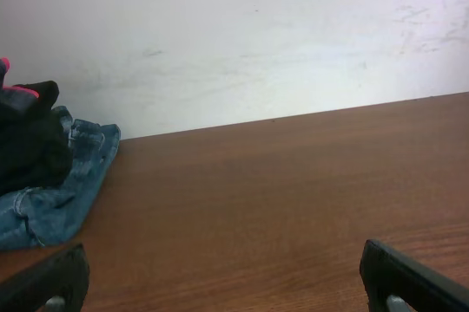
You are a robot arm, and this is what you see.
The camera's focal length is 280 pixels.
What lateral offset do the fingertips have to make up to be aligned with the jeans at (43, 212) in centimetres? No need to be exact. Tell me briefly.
Roughly 22 cm left for the jeans at (43, 212).

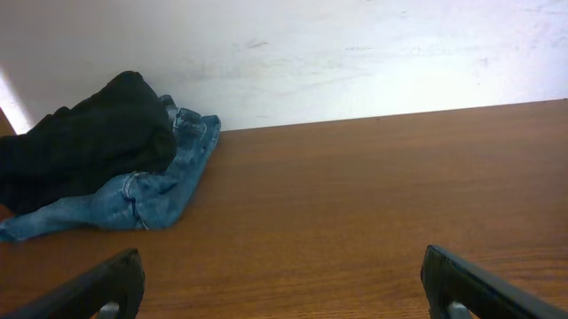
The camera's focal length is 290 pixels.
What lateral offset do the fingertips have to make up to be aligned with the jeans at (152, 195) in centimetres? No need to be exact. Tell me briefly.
Roughly 16 cm left for the jeans at (152, 195).

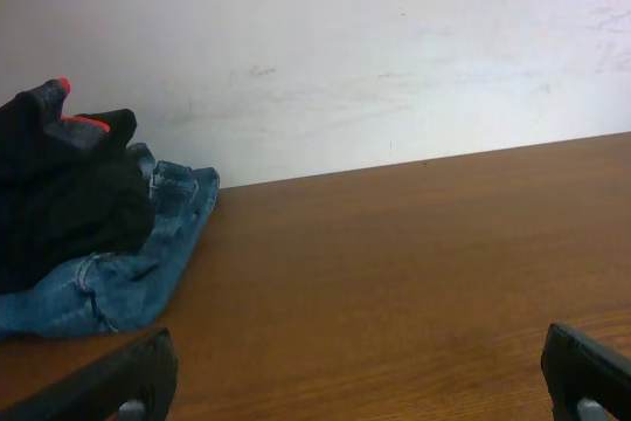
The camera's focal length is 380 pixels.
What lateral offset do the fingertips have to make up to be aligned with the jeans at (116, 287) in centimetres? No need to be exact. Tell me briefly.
Roughly 22 cm left for the jeans at (116, 287).

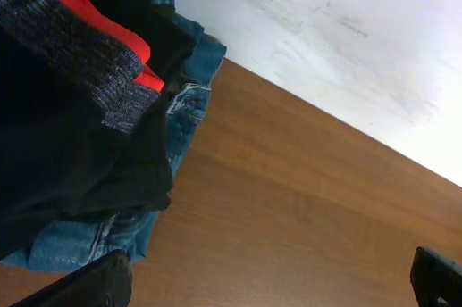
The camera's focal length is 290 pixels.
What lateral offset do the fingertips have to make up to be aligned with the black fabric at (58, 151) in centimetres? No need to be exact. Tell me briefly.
Roughly 11 cm left for the black fabric at (58, 151).

